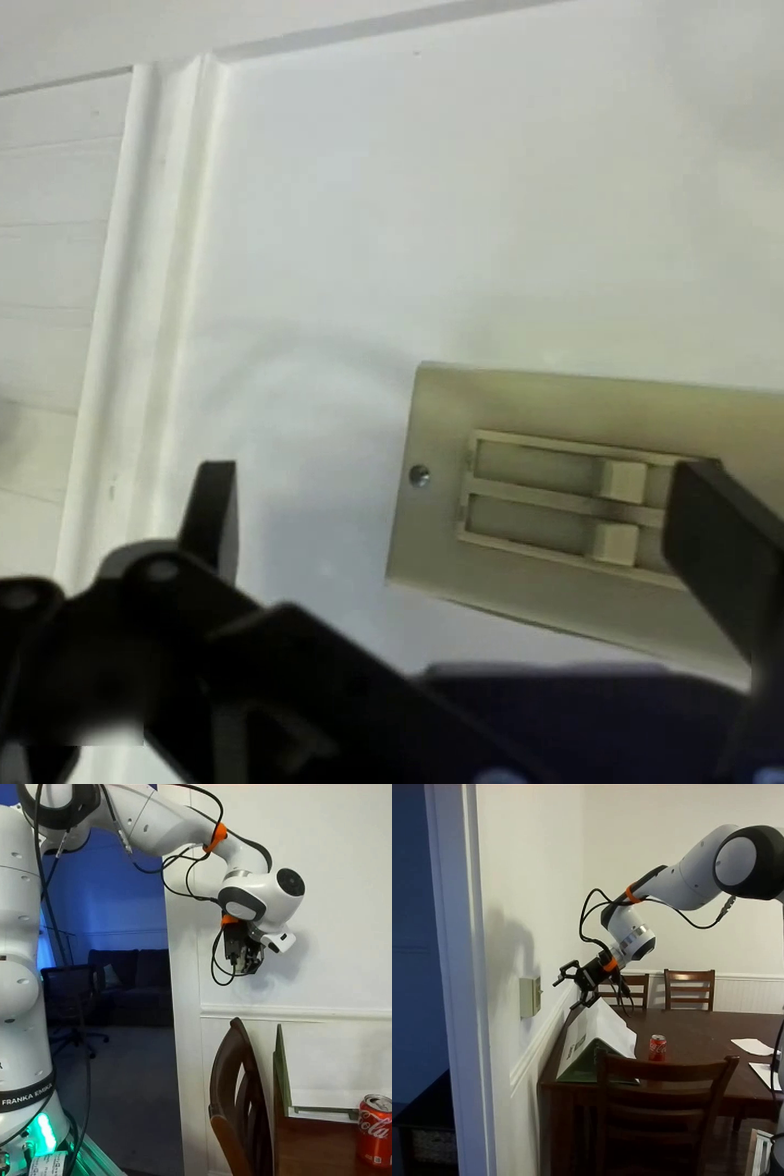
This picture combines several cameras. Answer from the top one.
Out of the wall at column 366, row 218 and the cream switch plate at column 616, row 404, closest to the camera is the cream switch plate.
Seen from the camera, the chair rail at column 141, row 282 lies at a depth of 14 inches.
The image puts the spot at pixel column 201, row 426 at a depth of 13 inches.
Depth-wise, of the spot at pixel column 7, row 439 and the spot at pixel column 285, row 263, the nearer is the spot at pixel column 285, row 263.
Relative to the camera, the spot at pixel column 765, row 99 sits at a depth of 10 inches.
